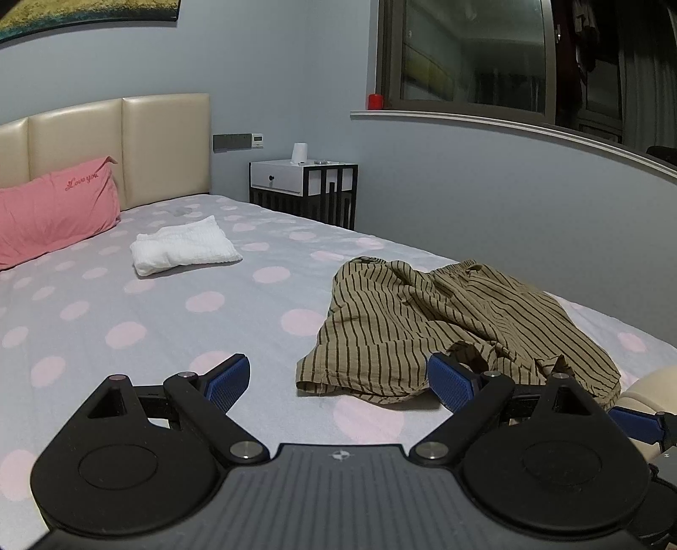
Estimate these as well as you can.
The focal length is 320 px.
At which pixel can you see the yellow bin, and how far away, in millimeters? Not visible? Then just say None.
None
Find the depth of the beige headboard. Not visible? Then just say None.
1115 mm
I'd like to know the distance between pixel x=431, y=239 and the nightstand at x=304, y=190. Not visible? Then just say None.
648 mm
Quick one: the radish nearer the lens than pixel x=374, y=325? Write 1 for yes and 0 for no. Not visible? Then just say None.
None
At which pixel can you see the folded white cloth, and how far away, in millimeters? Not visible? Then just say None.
x=182, y=245, 603 mm
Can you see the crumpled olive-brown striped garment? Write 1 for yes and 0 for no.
1
